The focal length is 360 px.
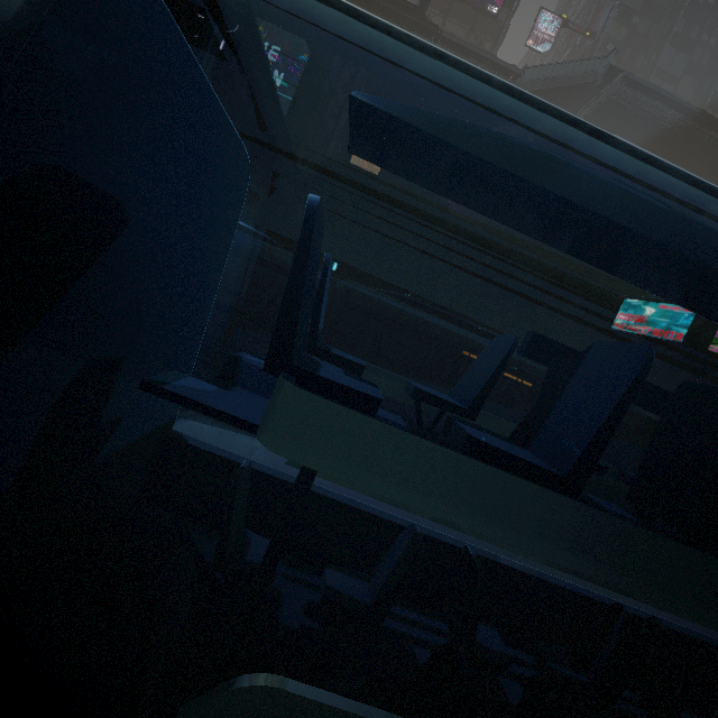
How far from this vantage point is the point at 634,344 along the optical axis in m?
1.63

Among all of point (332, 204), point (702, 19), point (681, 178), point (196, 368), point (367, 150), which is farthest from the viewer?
point (702, 19)

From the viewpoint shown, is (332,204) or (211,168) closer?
(211,168)

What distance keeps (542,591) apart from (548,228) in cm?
373

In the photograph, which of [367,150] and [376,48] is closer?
[367,150]

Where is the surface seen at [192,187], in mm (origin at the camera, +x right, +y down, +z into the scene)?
(-1047, -1075, 2256)

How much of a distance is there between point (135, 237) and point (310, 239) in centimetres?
115

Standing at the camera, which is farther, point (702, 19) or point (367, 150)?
point (702, 19)

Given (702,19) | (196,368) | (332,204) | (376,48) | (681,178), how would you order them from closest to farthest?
(196,368) → (332,204) → (376,48) → (681,178) → (702,19)

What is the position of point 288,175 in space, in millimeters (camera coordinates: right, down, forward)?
(-4654, -12175, 23828)

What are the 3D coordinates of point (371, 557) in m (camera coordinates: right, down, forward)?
(0.13, 2.05, 3.72)

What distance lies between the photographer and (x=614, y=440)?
9.01m

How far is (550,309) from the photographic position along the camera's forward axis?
25.7 m

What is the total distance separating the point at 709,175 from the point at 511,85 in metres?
18.5

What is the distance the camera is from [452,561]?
3764mm

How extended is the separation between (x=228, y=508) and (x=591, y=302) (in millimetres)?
30262

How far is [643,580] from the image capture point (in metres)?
1.28

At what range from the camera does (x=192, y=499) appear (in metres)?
3.59

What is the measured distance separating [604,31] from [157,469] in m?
49.0

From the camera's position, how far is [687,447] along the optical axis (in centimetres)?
182

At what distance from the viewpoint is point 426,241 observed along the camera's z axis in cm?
2486

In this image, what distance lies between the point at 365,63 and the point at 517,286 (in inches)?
831

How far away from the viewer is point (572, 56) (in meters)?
36.7
